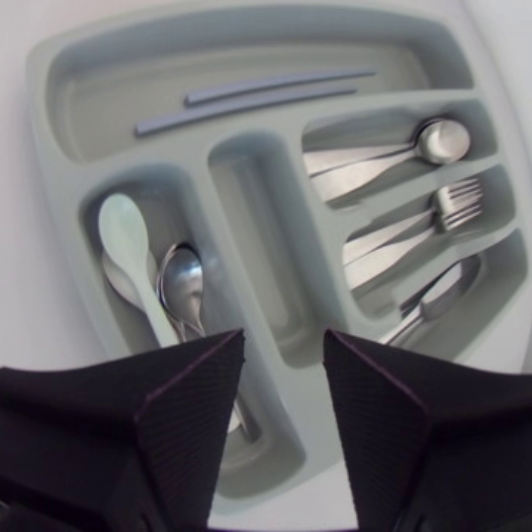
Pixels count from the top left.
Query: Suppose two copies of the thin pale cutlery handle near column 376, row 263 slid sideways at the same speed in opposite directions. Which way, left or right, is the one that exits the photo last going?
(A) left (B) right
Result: A
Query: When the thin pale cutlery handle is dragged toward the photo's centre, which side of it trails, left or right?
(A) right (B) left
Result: A
